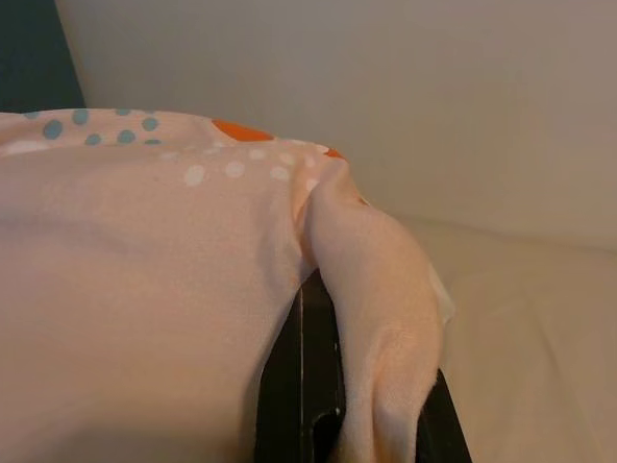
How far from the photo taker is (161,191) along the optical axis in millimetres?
116

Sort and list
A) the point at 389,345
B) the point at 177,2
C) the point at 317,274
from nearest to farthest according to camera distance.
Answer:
the point at 389,345 < the point at 317,274 < the point at 177,2

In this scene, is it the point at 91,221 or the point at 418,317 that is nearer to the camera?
the point at 418,317

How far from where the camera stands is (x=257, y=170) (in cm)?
12.3

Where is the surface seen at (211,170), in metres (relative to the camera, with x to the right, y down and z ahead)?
(-0.029, -0.018, 0.123)

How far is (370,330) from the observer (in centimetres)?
7.2

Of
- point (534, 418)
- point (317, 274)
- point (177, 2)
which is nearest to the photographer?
point (317, 274)

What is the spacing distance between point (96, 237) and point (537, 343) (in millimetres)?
686

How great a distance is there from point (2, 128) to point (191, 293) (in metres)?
0.087

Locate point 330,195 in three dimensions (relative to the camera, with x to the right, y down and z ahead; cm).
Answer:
(0.6, -0.9, 10.9)

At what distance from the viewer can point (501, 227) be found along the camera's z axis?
2.944ft

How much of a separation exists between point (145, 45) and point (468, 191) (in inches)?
28.54

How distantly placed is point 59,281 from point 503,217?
0.912 metres

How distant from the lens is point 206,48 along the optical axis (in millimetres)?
831

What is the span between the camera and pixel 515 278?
2.607ft

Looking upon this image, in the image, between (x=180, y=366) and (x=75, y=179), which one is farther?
(x=75, y=179)

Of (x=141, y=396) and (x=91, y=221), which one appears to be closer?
(x=141, y=396)

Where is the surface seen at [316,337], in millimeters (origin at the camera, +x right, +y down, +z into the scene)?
(1, 19, 77)

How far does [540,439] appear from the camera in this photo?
0.509m

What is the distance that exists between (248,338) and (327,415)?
0.034m

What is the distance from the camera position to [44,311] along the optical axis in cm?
9.5

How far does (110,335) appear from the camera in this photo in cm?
9.2

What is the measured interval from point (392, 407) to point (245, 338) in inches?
1.60
